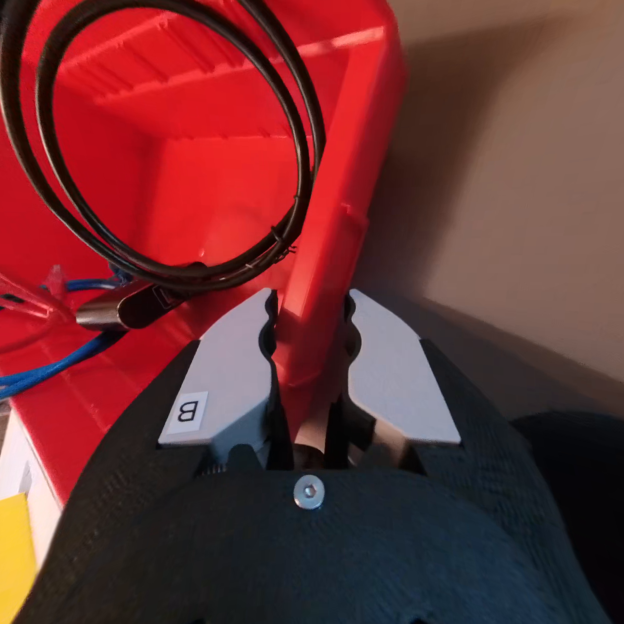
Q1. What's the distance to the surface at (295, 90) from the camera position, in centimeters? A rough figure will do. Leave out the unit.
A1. 13

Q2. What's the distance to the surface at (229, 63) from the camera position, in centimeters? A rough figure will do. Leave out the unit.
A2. 13

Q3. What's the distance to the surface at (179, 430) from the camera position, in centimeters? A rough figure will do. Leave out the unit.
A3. 6

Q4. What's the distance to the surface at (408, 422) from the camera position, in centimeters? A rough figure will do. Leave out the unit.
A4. 7

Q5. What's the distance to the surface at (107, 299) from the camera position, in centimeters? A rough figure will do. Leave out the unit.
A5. 17

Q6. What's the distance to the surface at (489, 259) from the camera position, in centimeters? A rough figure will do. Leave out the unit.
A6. 12

